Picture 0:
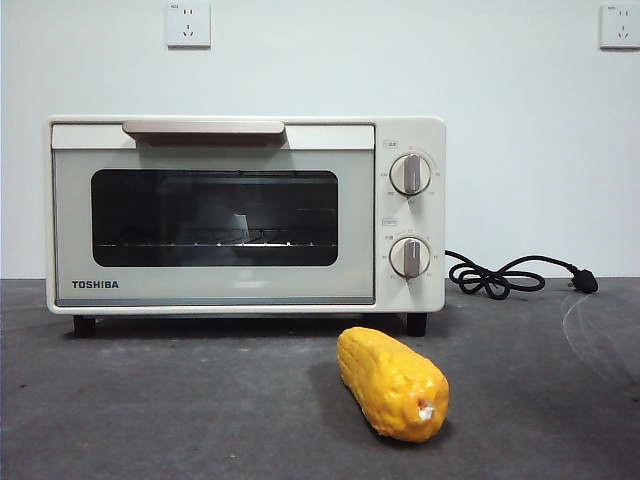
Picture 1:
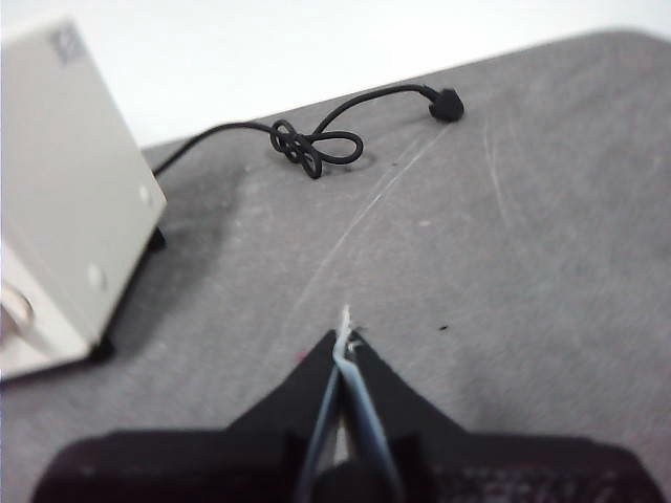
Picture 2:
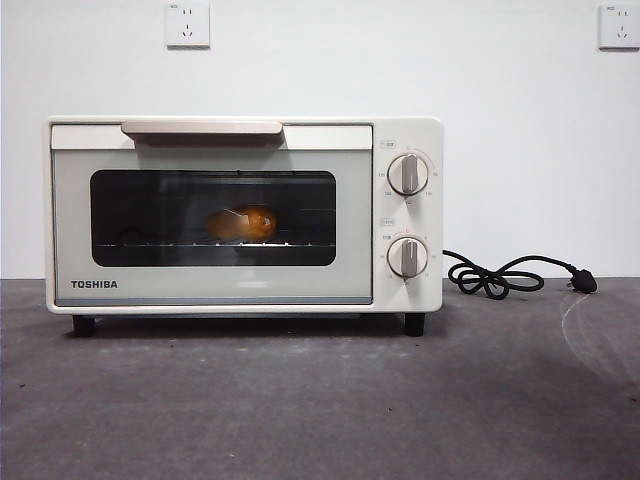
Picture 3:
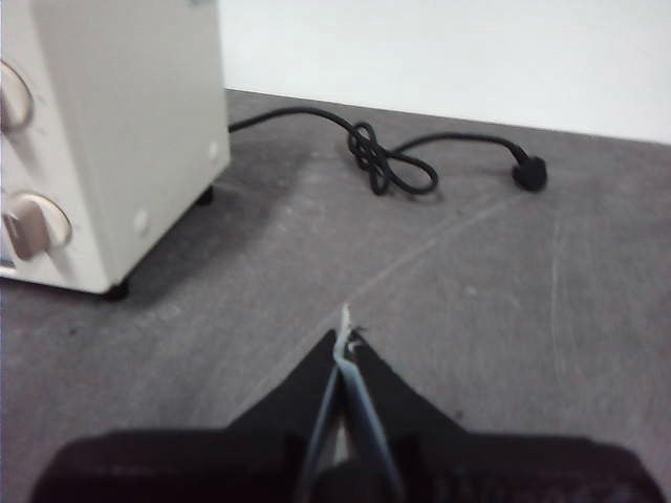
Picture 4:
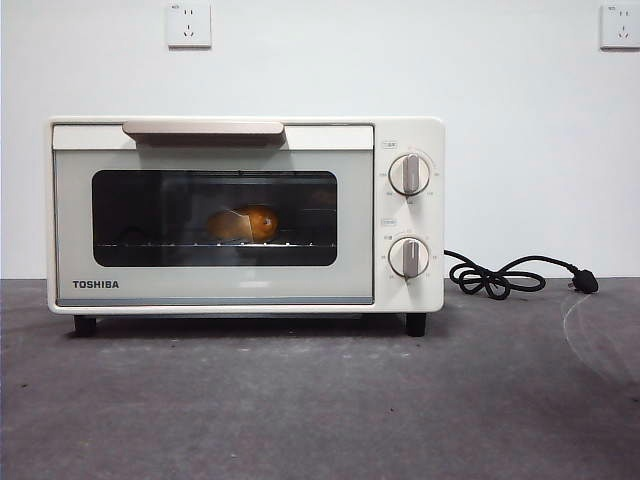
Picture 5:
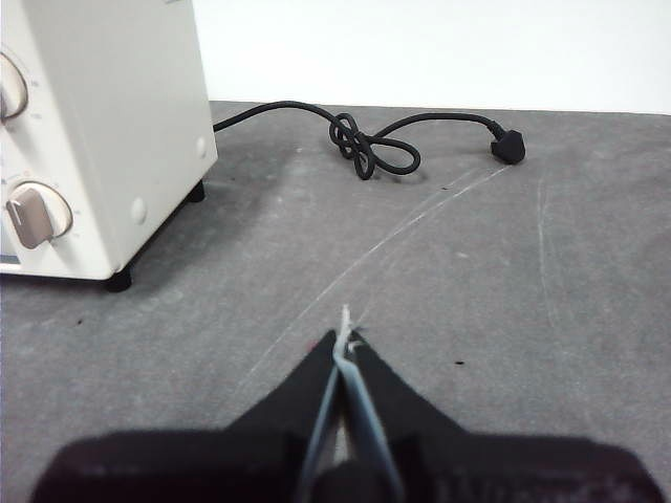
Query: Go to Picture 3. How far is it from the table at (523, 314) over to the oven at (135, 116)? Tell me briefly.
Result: Roughly 11.7 in in a straight line.
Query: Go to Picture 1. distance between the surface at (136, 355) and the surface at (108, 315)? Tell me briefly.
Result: About 1.4 in, straight-line.
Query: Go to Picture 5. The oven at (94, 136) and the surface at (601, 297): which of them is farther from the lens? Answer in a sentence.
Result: It would be the surface at (601, 297).
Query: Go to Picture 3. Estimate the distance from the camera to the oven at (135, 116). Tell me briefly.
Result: 11.5 in from the camera.
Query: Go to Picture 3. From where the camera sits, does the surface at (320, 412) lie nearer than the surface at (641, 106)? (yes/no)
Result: yes
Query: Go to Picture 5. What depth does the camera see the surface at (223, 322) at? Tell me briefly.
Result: About 12.4 in from the camera.
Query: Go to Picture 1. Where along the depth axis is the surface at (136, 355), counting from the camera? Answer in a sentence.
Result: The depth is 13.3 in.
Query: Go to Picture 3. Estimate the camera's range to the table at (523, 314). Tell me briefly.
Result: Depth: 13.7 in.
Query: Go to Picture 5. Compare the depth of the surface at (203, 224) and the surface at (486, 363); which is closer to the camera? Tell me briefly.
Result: The surface at (486, 363), I think.
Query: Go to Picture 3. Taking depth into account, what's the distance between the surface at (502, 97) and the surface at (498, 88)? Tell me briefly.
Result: Somewhere around 0.6 in.
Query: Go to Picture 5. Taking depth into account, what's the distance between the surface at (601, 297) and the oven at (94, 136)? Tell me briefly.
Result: About 13.7 in, straight-line.
